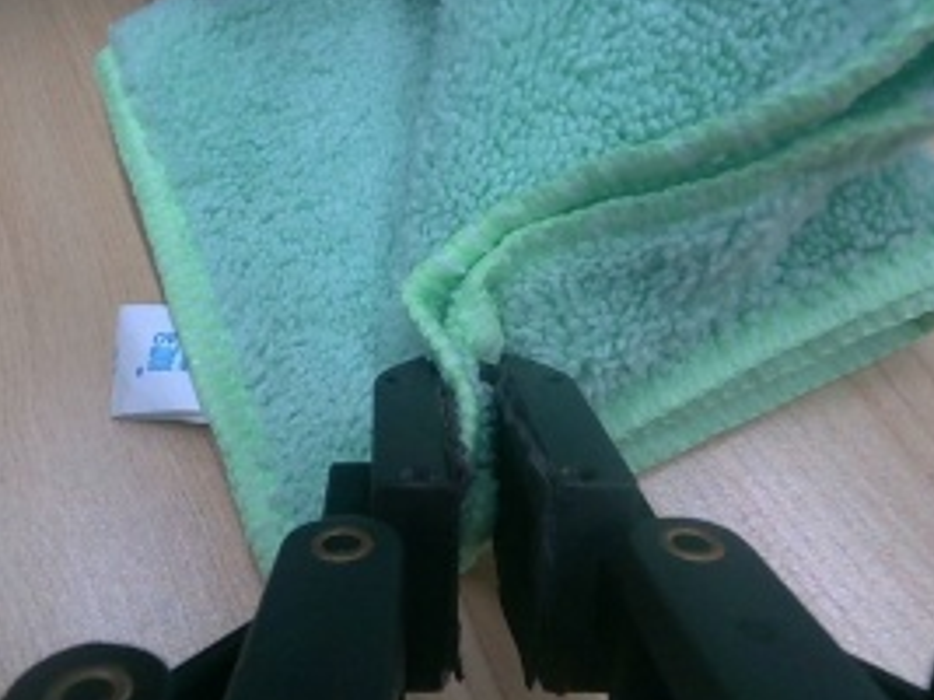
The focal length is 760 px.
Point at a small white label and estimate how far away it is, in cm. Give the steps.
Location: (152, 376)
Endpoints: (159, 306), (159, 418)
Size in pixels = 418 - 306 = 112 px
Physical size: about 2.0 cm
Distance = focal length * physical size / size in pixels = 760 * 2.0 / 112 = 13.6 cm
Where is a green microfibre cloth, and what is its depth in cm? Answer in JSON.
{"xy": [568, 162], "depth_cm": 9.3}
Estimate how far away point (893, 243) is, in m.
0.090
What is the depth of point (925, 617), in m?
0.104
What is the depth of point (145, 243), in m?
0.150
